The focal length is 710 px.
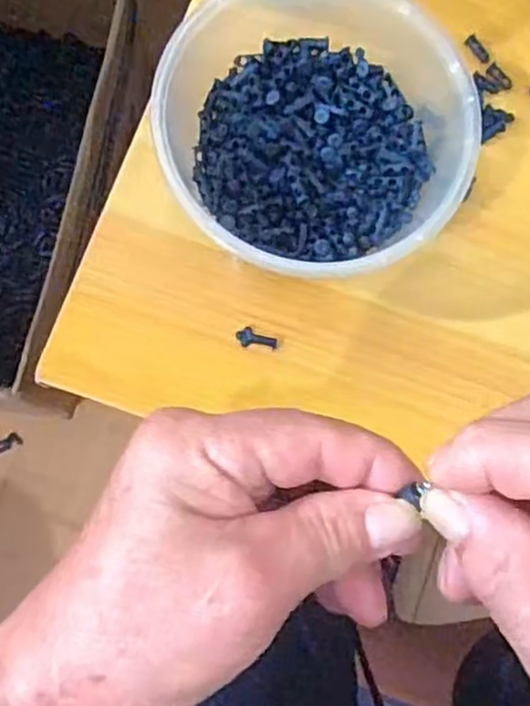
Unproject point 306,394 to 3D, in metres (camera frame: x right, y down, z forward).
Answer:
(0.020, 0.021, 0.351)

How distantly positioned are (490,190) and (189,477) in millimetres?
253

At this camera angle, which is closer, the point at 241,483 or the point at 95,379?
the point at 241,483

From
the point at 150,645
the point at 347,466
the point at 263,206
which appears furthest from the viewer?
the point at 263,206

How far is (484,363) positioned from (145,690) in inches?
9.48

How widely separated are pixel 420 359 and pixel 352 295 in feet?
0.154

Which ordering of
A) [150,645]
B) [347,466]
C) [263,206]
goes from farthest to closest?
[263,206]
[347,466]
[150,645]

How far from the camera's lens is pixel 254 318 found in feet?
1.177

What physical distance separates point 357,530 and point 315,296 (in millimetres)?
176

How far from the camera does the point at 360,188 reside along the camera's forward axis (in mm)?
349

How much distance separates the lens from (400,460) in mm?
210

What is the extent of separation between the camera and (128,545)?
0.608ft

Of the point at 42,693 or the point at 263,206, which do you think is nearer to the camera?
the point at 42,693

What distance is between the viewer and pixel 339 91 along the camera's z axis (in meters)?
0.351

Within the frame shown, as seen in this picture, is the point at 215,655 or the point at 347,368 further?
the point at 347,368

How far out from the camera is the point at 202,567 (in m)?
0.182

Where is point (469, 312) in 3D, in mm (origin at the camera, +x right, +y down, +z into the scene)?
(103, -21, 356)

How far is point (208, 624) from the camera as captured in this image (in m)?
0.178

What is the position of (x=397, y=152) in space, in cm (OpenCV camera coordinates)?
(6.5, -9.8, 34.9)

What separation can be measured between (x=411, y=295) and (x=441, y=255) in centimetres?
2.6

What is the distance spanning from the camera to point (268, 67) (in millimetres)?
348

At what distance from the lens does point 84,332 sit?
1.168ft
